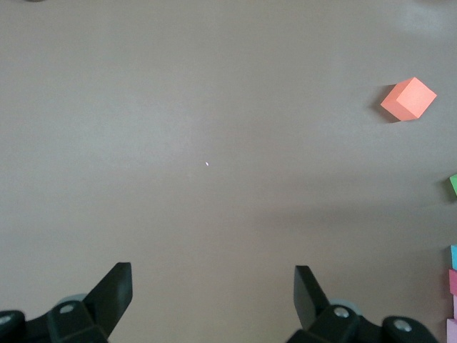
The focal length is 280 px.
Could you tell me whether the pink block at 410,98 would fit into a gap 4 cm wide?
No.
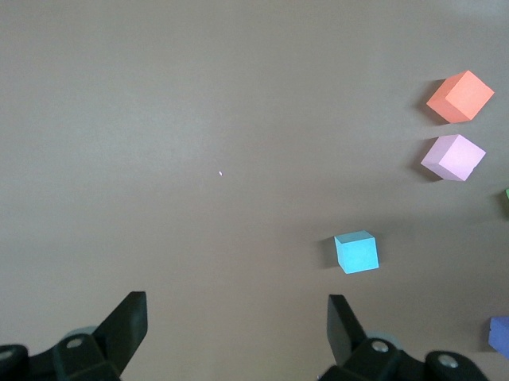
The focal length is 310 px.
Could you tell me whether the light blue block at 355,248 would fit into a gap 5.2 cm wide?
No.
